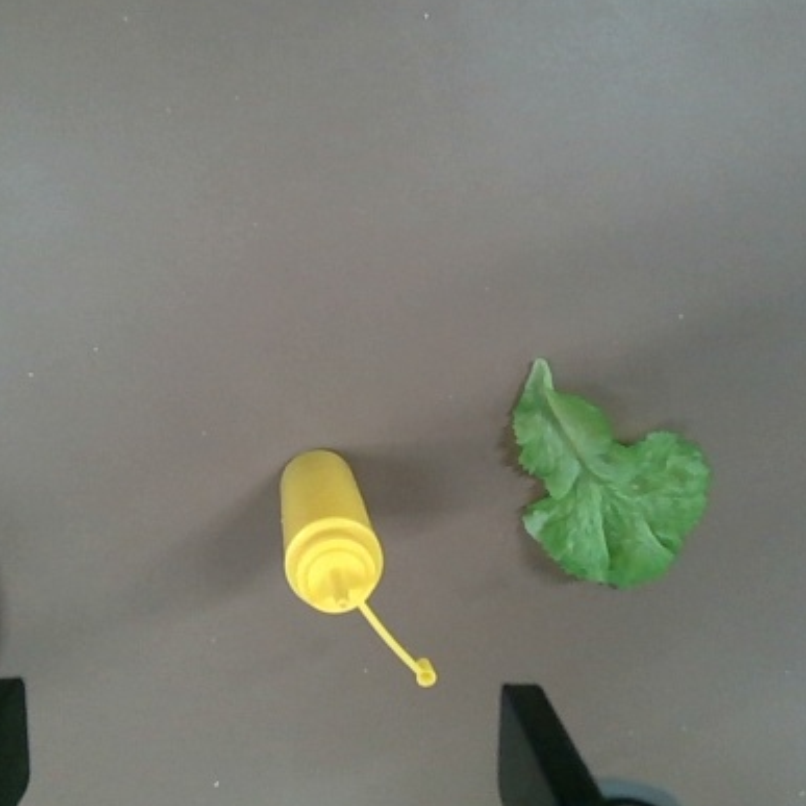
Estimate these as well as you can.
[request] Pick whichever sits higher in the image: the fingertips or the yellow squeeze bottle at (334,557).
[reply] the yellow squeeze bottle at (334,557)
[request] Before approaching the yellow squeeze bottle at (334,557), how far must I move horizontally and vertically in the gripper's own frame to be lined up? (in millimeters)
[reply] 18 mm to the right, 34 mm down
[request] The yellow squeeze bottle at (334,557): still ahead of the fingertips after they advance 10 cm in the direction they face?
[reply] yes
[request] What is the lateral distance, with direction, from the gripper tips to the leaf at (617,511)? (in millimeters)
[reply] 210 mm to the right
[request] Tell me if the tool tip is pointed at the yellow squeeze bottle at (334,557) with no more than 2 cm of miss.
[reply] no
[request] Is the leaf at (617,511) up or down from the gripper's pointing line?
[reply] down
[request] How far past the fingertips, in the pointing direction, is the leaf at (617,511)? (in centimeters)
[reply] 36.8 cm
